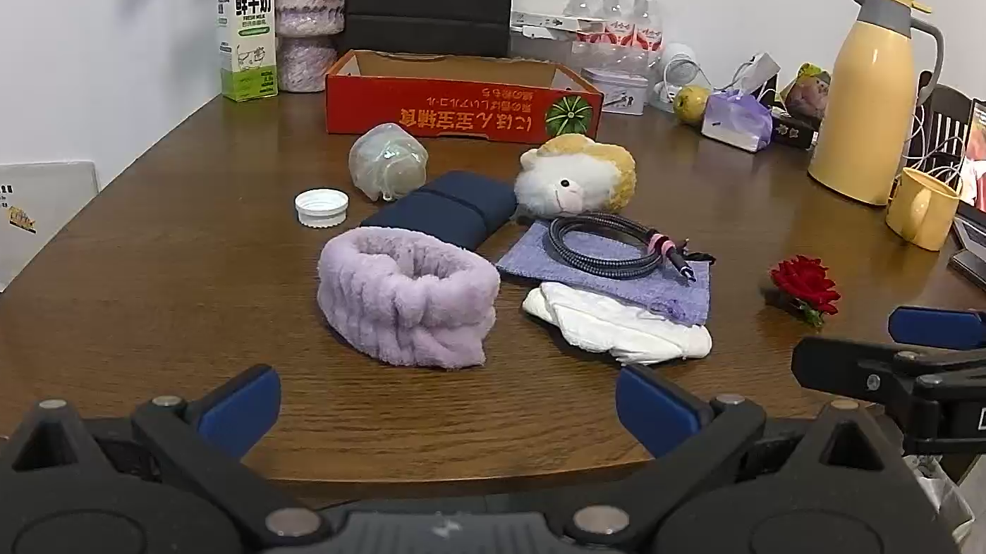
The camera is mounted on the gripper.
Q1. Starting at the middle of the photo, does the path to the white lid at pixel (319, 206) head away from or towards the left border?
A1. towards

Q2. Would someone who claims the white lid at pixel (319, 206) lies left of the image centre be mistaken?
A2. no

Q3. Of the lilac headband at pixel (410, 298) and the white lid at pixel (319, 206), is the lilac headband at pixel (410, 298) the one that isn't nearer the camera?
A3. no

